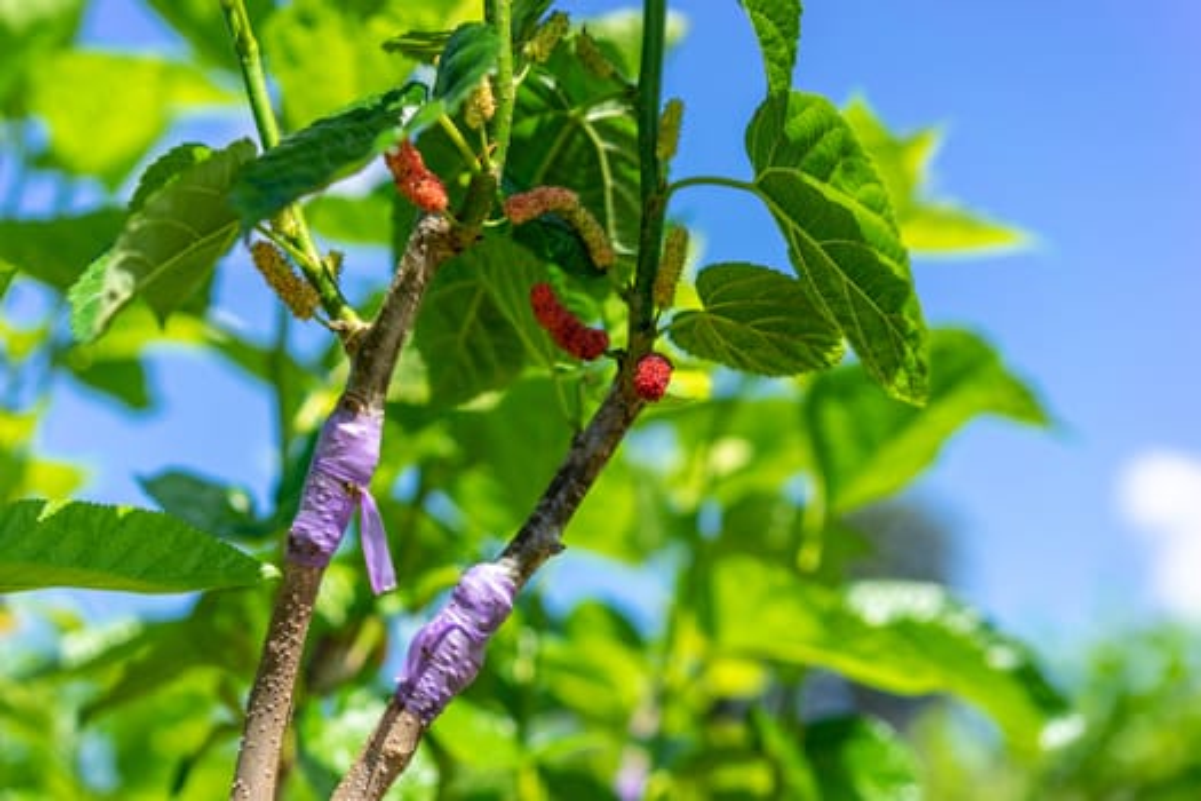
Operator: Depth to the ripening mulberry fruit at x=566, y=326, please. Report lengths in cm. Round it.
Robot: 75
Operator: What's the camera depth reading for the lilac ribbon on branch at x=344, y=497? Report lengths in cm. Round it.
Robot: 70
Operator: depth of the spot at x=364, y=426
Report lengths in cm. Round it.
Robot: 69
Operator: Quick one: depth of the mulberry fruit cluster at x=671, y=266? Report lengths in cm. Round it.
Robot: 73
